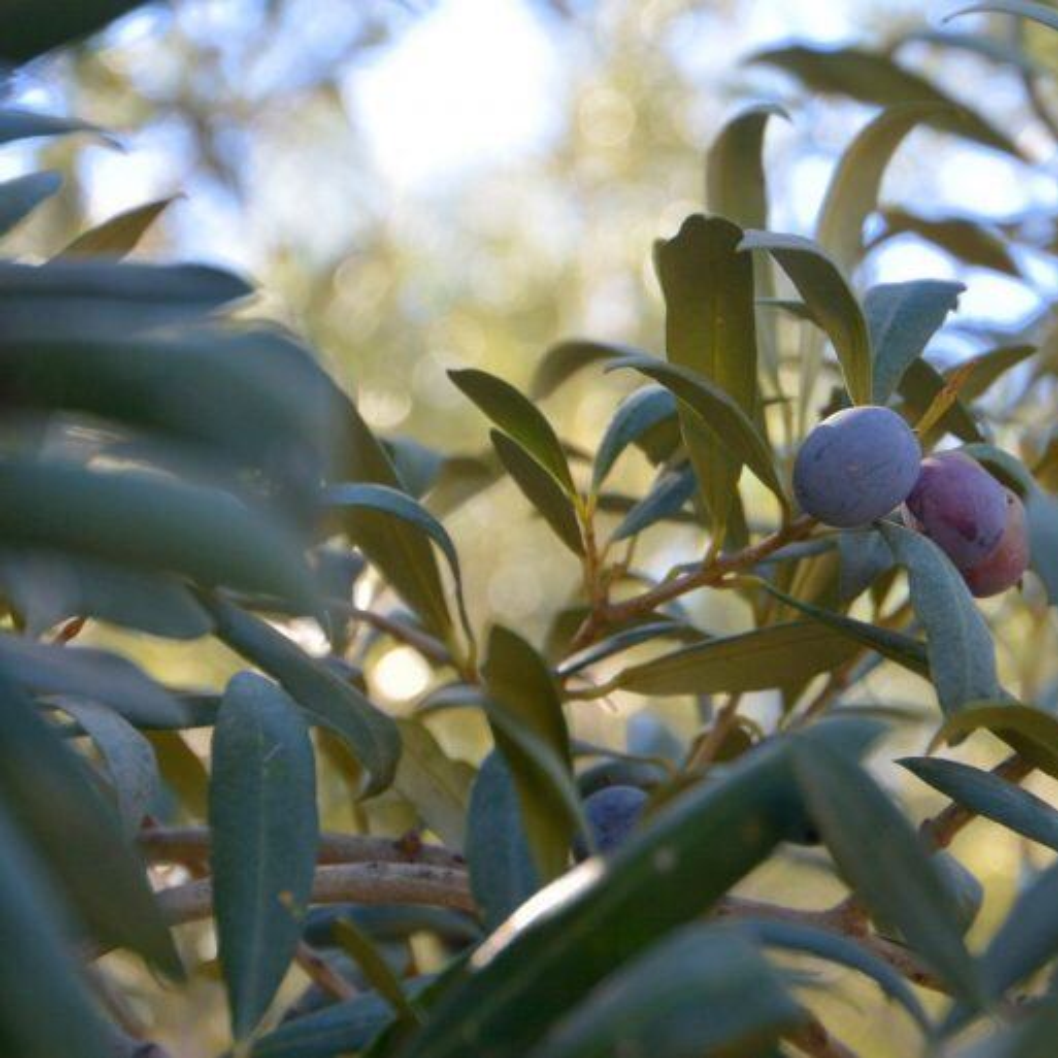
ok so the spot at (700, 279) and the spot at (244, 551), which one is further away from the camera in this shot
spot at (700, 279)
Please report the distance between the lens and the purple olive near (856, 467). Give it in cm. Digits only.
37.6
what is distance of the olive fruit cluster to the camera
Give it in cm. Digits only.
40.0
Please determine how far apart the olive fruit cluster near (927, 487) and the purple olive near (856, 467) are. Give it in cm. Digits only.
2.6
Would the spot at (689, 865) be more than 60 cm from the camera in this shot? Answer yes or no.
No
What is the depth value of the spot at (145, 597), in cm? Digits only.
30.0
